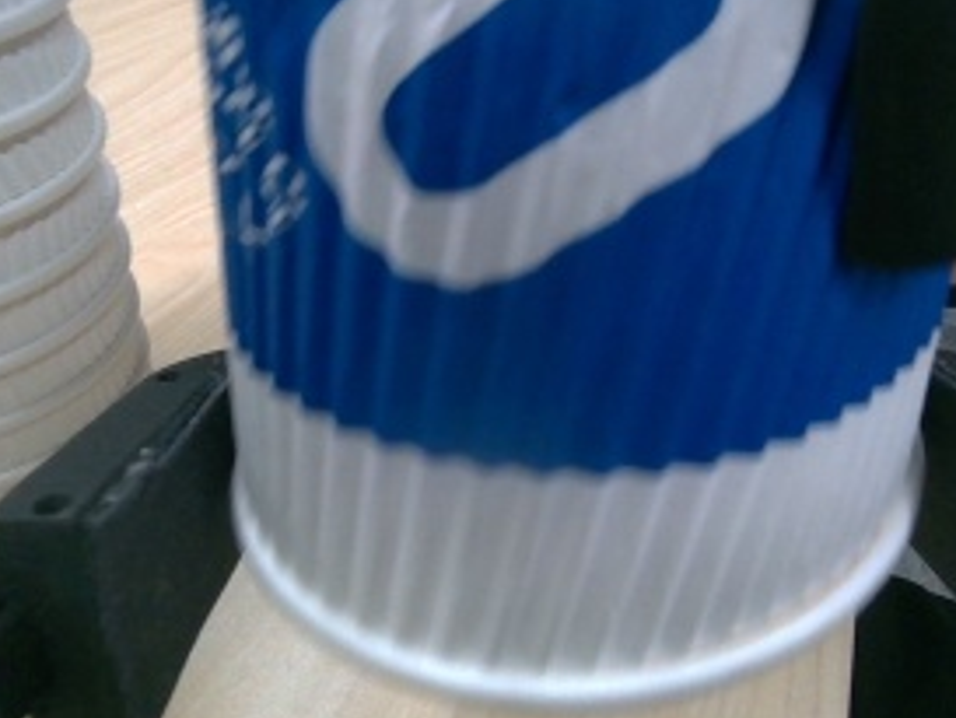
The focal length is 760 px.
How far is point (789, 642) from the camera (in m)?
0.069
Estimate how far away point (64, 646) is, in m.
0.065
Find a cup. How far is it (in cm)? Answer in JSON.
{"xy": [583, 376], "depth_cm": 5.0}
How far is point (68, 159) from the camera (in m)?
0.138
